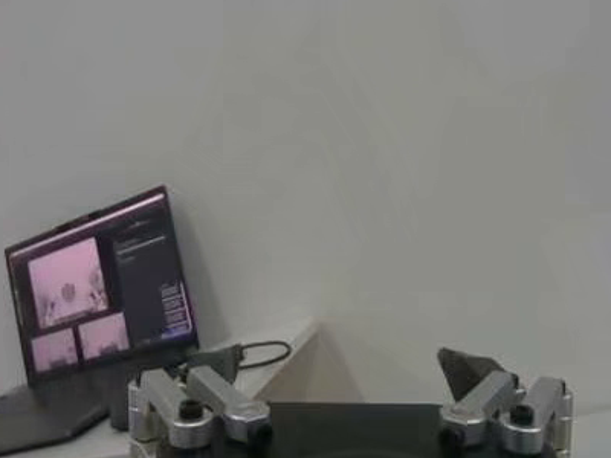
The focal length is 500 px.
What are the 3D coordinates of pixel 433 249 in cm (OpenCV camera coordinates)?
(17.4, 2.8, 67.9)

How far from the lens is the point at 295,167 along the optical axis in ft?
2.441

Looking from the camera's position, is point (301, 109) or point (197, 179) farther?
point (197, 179)

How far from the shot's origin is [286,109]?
2.435 ft

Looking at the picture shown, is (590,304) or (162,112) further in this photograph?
(162,112)

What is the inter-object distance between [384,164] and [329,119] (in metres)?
0.103

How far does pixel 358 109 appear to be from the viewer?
2.304 ft

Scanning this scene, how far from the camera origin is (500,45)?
24.64 inches

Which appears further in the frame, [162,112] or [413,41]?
[162,112]

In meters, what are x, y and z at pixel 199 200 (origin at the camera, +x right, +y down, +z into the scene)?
(-0.169, -0.045, 0.811)

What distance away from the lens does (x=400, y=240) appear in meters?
0.694

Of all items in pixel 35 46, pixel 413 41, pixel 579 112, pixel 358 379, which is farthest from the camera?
pixel 35 46

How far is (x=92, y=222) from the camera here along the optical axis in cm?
85.9

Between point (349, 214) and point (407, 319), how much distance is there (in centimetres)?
16.9

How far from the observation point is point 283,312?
77.0cm

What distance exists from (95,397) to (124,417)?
6.28 inches

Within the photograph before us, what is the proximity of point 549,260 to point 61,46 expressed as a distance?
85.7cm

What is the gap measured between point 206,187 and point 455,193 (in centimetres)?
38.3

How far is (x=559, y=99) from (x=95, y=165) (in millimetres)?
732

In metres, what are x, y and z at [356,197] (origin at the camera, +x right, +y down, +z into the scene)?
(0.073, -0.044, 0.713)

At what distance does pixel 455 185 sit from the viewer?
661 millimetres

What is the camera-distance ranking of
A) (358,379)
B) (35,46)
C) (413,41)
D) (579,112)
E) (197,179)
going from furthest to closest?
(35,46) → (197,179) → (358,379) → (413,41) → (579,112)

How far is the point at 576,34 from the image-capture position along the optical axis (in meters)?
0.592
